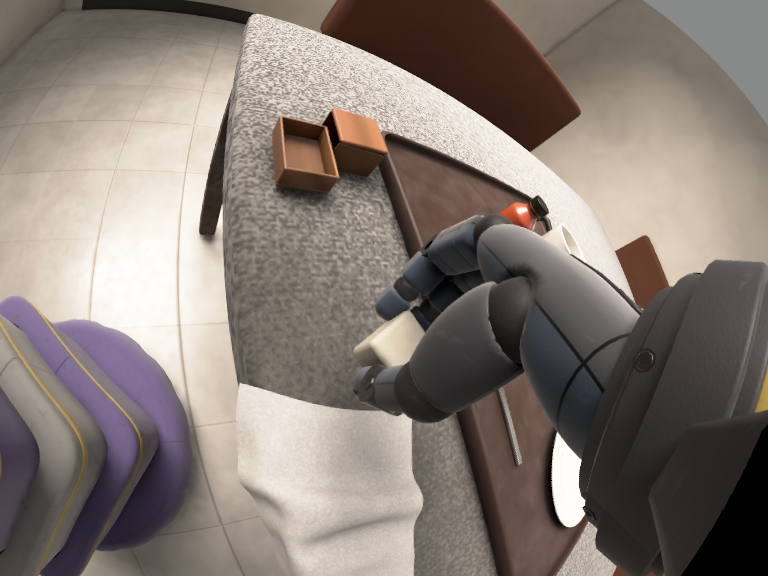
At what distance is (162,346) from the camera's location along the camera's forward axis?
69.1 cm

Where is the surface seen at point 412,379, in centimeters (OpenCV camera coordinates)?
(0.9, 2.8, 8.8)

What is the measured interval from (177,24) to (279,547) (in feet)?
8.623

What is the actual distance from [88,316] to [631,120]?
3745mm

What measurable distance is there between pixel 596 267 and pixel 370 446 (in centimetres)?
118.8

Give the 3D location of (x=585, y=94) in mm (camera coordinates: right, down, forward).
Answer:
(2031, -1950, 2109)

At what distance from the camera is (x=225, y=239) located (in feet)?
0.783

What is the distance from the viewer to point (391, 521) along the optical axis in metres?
0.184

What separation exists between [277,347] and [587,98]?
3.440 metres

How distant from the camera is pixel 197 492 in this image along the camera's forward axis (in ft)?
1.893

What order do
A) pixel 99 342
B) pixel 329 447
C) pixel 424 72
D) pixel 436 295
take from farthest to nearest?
1. pixel 424 72
2. pixel 99 342
3. pixel 329 447
4. pixel 436 295

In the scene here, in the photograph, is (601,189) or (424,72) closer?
(424,72)

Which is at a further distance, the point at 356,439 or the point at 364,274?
the point at 364,274

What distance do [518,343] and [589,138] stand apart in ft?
10.590

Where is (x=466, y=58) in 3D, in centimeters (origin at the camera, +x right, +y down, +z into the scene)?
(40.4, -112.5, 113.8)

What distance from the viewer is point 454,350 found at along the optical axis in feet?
0.244

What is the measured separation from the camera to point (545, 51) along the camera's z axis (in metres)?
2.299

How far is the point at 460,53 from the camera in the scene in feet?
3.628

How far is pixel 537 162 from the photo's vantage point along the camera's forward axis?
1.078m

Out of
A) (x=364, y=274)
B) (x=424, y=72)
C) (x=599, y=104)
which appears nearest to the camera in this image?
(x=364, y=274)

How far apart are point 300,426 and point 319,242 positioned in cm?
15.5

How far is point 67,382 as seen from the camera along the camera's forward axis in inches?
8.89

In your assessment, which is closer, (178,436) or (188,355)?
(178,436)
